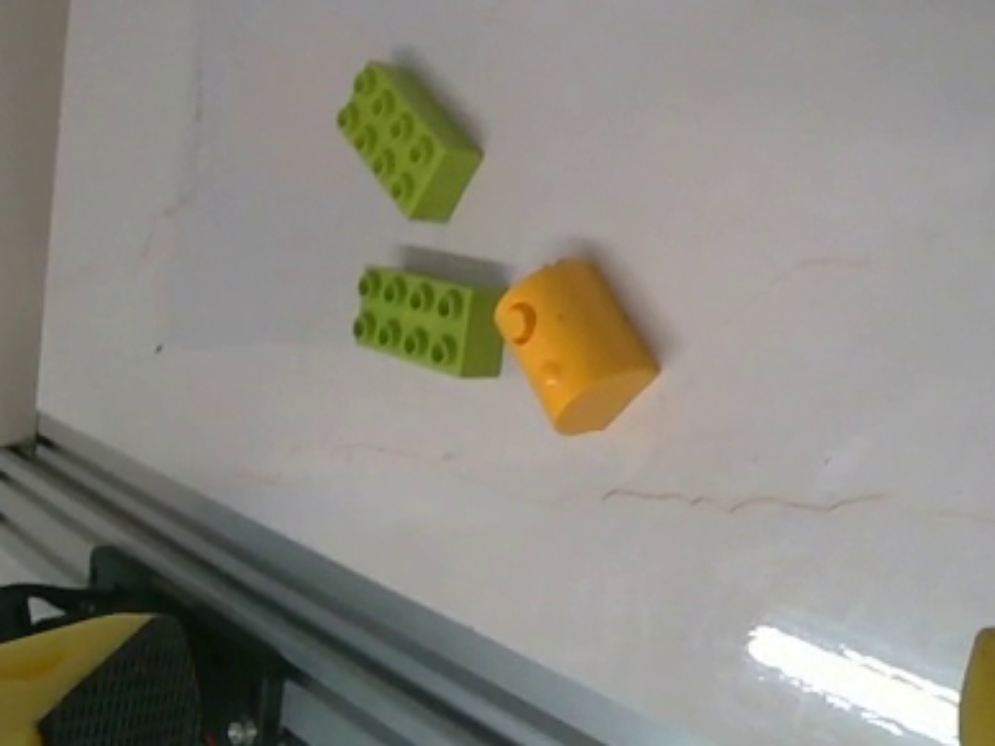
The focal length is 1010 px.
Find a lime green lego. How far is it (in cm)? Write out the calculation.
Location: (414, 147)
Endpoints: (373, 171), (443, 111)
Apparent span = √((443 - 373)² + (171 - 111)²) = 92 px
True span ≈ 3.6 cm
Depth = focal length × true span / apparent span = 1010 × 3.6 / 92 = 39.5 cm
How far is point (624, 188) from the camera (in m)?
0.325
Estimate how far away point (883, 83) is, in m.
0.264
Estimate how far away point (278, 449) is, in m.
0.463
